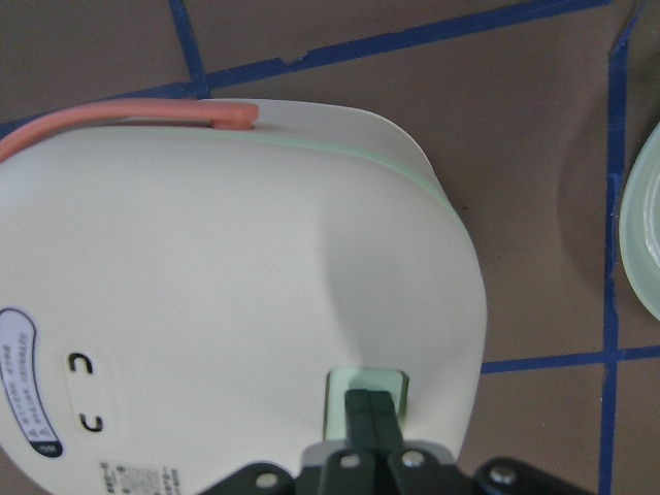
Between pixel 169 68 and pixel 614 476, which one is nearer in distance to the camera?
pixel 169 68

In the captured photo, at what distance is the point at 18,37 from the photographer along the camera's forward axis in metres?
0.294

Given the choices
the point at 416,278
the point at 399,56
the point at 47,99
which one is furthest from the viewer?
the point at 47,99

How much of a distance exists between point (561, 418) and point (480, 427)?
62mm

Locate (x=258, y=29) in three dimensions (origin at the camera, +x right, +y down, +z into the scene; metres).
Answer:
(-0.046, -0.126, 0.280)

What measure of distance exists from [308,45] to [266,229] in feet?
0.601

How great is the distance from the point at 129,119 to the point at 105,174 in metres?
0.034

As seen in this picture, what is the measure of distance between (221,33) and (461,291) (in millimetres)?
222

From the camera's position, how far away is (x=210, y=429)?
16.1 cm

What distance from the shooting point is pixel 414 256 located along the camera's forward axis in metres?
0.140

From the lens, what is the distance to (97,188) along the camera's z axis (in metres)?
0.139

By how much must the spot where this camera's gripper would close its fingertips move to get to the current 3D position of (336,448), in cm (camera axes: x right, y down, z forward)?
(-1.1, 0.6, -0.6)

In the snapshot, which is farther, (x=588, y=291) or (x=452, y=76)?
(x=588, y=291)

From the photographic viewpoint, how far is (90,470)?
175mm

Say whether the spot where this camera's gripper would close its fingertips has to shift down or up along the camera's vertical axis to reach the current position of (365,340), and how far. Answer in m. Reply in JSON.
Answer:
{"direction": "up", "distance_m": 0.031}

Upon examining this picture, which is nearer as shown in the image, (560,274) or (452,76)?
(452,76)

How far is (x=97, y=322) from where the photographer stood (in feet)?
0.489

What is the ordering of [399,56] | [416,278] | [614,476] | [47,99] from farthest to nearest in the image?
[614,476], [47,99], [399,56], [416,278]

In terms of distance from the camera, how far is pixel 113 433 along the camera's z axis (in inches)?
6.55

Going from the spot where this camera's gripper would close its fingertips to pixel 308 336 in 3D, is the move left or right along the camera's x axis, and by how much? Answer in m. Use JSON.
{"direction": "left", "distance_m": 0.019}

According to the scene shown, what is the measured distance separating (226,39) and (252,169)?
179mm

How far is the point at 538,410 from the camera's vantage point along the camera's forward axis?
369 mm

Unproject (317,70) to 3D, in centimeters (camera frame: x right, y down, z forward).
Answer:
(-1.1, -10.4, 28.5)

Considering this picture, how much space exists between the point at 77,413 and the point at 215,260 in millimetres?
81

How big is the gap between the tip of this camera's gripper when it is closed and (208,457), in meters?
0.057

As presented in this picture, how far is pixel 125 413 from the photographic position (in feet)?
0.532

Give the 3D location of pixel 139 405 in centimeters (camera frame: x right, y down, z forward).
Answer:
(-6.6, 5.4, 16.0)
